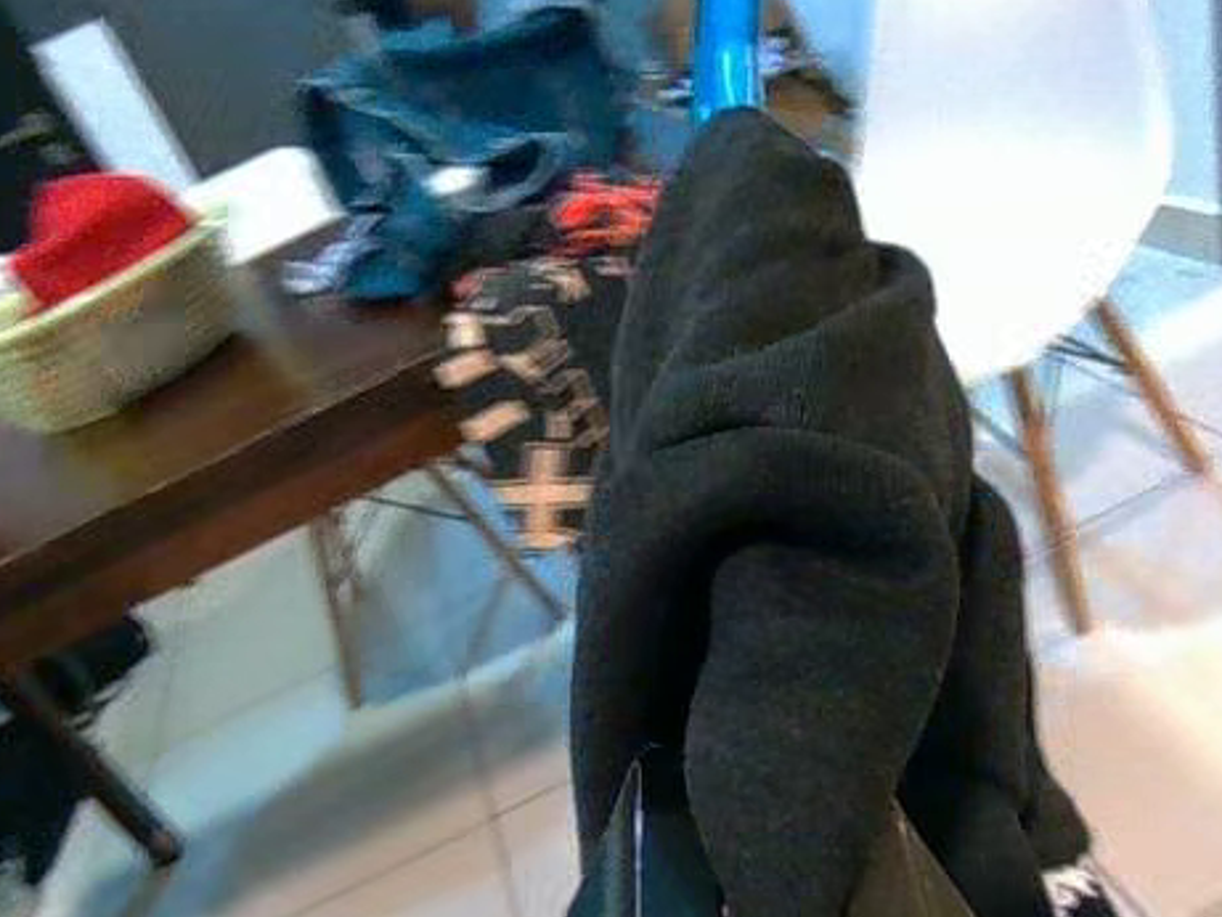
Which border of the image, right or left, is farther from the black garment at (801, 608)?
Answer: left
If each half of the frame held a separate inventory, which half's inventory, right or left, would be missing the red cloth at (96, 223)?
Answer: right
